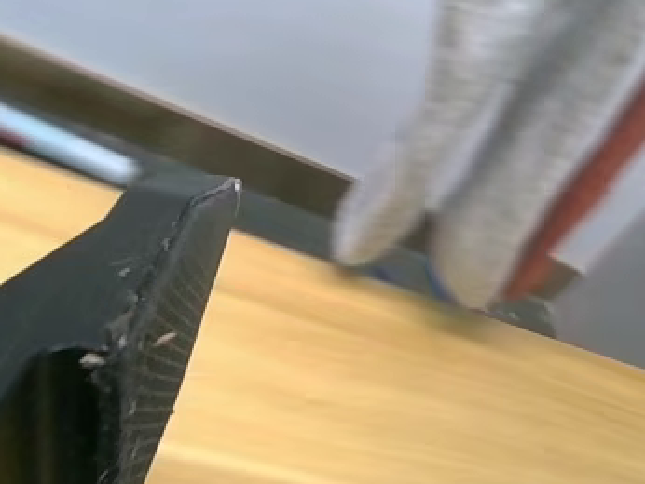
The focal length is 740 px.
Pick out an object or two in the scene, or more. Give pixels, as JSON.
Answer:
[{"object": "grey socks", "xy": [528, 92]}]

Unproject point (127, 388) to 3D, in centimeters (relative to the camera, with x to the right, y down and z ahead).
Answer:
(-1.7, 1.3, 6.6)

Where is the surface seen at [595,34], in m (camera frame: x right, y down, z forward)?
(0.088, -0.068, 0.229)

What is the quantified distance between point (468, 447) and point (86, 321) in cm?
24.8

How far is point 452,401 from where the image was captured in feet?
0.996

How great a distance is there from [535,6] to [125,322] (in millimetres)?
198

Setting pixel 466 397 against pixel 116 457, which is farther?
pixel 466 397

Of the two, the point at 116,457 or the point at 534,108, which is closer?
the point at 116,457

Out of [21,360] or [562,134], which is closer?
[21,360]

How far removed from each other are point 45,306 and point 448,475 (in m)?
0.237

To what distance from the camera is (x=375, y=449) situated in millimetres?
279

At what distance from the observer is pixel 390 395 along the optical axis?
0.980ft

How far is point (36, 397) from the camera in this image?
2.54 inches

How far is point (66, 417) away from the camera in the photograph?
0.067 m

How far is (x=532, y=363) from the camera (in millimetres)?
327

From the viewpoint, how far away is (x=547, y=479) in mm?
285

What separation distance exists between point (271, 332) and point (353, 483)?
72 millimetres

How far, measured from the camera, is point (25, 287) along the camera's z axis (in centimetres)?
7.1
